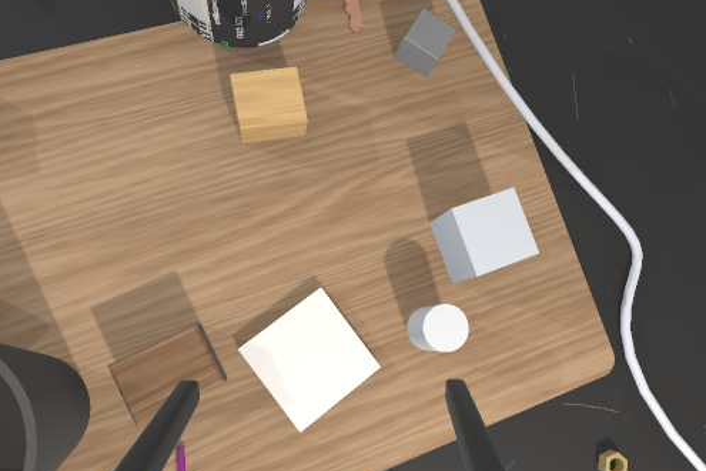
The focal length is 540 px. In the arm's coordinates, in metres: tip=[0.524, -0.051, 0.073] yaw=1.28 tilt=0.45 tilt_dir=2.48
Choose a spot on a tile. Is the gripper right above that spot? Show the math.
Tile: pixel (310, 358)
Where the gripper would land: (295, 364)
Offset right in the image ≈ 0.007 m
Offset up in the image ≈ 0.003 m
Image right, in the arm's axes = (cos(yaw), sin(yaw)) = (cos(1.28), sin(1.28)) = (0.287, 0.958)
Image up, in the arm's axes = (-sin(yaw), cos(yaw)) = (-0.958, 0.287)
Move = offset right · image right + offset up · image up = 0.007 · (0.287, 0.958) + 0.003 · (-0.958, 0.287) = (-0.001, 0.008) m
New position = tip + move = (0.524, -0.051) + (-0.001, 0.008) = (0.523, -0.043) m
Length of the move = √((-0.001)² + 0.008²) = 0.008 m
Lined up (within 0.02 m)? 0.008 < 0.02, so yes
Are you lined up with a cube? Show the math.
Cube: pixel (484, 236)
Where the gripper would land: (295, 364)
Offset right in the image ≈ 0.089 m
Offset up in the image ≈ 0.062 m
Image right, in the arm's axes = (cos(yaw), sin(yaw)) = (cos(1.28), sin(1.28)) = (0.287, 0.958)
Image up, in the arm's axes = (-sin(yaw), cos(yaw)) = (-0.958, 0.287)
Move = offset right · image right + offset up · image up = 0.089 · (0.287, 0.958) + 0.062 · (-0.958, 0.287) = (-0.034, 0.103) m
New position = tip + move = (0.524, -0.051) + (-0.034, 0.103) = (0.490, 0.052) m
Length of the move = √((-0.034)² + 0.103²) = 0.108 m
Lined up (within 0.02 m)? 0.108 ≥ 0.02, so no
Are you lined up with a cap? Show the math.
Cap: pixel (438, 328)
Where the gripper would land: (295, 364)
Offset right in the image ≈ 0.067 m
Offset up in the image ≈ 0.017 m
Image right, in the arm's axes = (cos(yaw), sin(yaw)) = (cos(1.28), sin(1.28)) = (0.287, 0.958)
Image up, in the arm's axes = (-sin(yaw), cos(yaw)) = (-0.958, 0.287)
Move = offset right · image right + offset up · image up = 0.067 · (0.287, 0.958) + 0.017 · (-0.958, 0.287) = (0.003, 0.069) m
New position = tip + move = (0.524, -0.051) + (0.003, 0.069) = (0.527, 0.018) m
Length of the move = √(0.003² + 0.069²) = 0.069 m
Lined up (within 0.02 m)? 0.069 ≥ 0.02, so no
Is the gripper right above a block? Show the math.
Block: pixel (164, 370)
Where the gripper would land: (295, 364)
Offset right in the image ≈ -0.059 m
Offset up in the image ≈ -0.001 m
Image right, in the arm's axes = (cos(yaw), sin(yaw)) = (cos(1.28), sin(1.28)) = (0.287, 0.958)
Image up, in the arm's axes = (-sin(yaw), cos(yaw)) = (-0.958, 0.287)
Move = offset right · image right + offset up · image up = -0.059 · (0.287, 0.958) + (-0.001) · (-0.958, 0.287) = (-0.016, -0.057) m
New position = tip + move = (0.524, -0.051) + (-0.016, -0.057) = (0.508, -0.108) m
Length of the move = √((-0.016)² + (-0.057)²) = 0.059 m
Lined up (within 0.02 m)? 0.059 ≥ 0.02, so no
